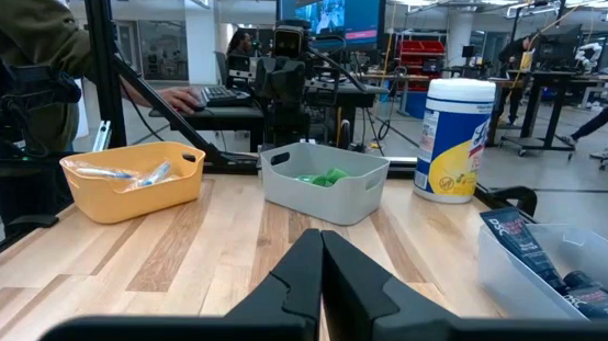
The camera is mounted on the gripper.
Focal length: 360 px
Is the grey bin at (341, 203) too broad to fit between fingers with a 10 inches opening?
(A) Yes
(B) No
B

The yellow bin at (109, 204) doesn't move. Which way, right or left, does the grey bin at (341, 203) need to travel in the image to reach it?
(A) left
(B) right
A

